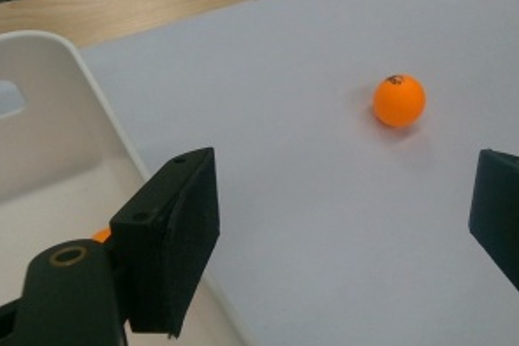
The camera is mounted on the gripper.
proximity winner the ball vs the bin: the bin
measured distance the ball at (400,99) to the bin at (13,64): 23 centimetres
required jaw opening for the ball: 4 centimetres
